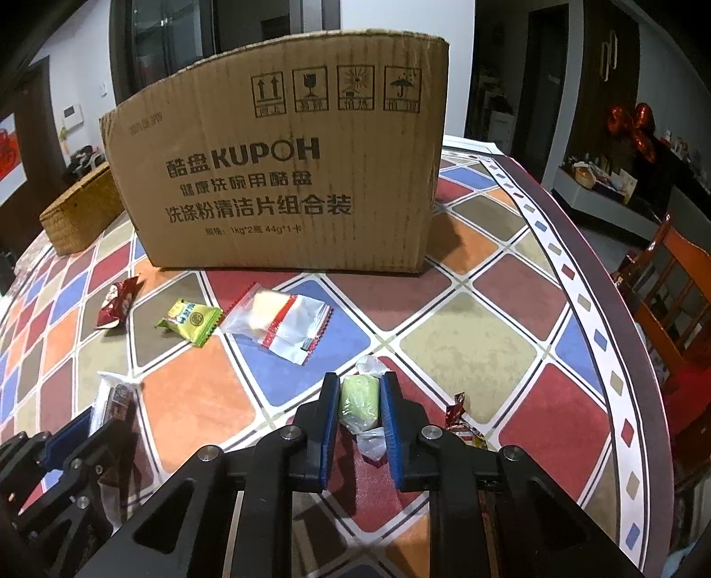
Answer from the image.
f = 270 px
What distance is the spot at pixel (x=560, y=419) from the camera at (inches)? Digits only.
4.5

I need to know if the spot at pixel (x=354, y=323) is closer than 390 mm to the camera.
yes

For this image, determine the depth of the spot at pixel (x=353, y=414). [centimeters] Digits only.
10.9

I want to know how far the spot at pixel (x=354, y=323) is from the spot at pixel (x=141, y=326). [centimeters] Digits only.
16.4

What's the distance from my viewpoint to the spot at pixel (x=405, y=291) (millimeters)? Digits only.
179

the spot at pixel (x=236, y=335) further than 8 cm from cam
yes

